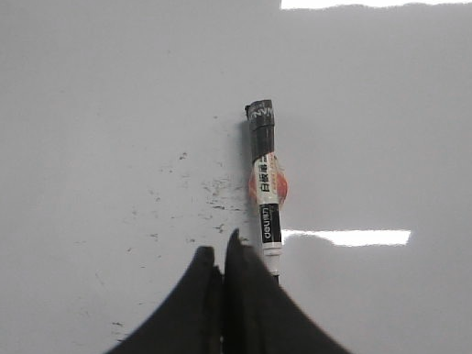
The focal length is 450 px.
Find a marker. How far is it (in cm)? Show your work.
Position in the image: (267, 178)
Edge pixels: (250, 190), (286, 188)
Span in pixels = √((286 − 250)² + (190 − 188)²) = 36 px
Real span ≈ 2.7 cm
Distance from the camera = focal length × real span ÷ span in pixels = 450 × 2.7 ÷ 36 = 33.8 cm
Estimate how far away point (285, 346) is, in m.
0.069
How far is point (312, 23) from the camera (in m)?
0.376
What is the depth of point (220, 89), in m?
0.368
